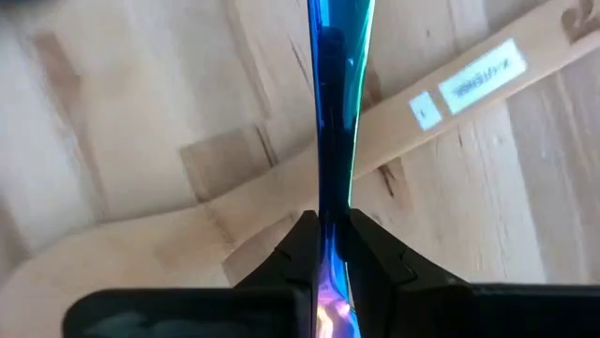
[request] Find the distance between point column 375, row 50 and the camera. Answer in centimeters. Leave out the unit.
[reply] 12.2
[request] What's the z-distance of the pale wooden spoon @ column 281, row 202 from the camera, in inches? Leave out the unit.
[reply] 5.4
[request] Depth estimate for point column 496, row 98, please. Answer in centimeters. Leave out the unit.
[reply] 11.9
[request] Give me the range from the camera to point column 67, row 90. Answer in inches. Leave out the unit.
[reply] 5.7
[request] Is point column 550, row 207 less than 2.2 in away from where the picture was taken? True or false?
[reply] False.
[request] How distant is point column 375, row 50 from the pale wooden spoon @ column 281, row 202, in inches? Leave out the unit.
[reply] 3.0
